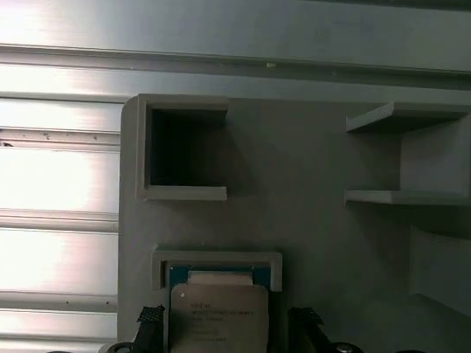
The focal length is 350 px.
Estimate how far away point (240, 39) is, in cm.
16.9
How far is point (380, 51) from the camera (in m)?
0.171
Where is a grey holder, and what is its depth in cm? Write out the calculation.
Pixel: (438, 134)
Edge pixels: (410, 204), (412, 105)
Apparent size = √((412 − 410)² + (204 − 105)²) = 99 px
Physical size ≈ 3.7 cm
Depth = focal length × physical size ÷ apparent size = 350 × 3.7 ÷ 99 = 13.1 cm
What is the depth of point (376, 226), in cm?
16.6
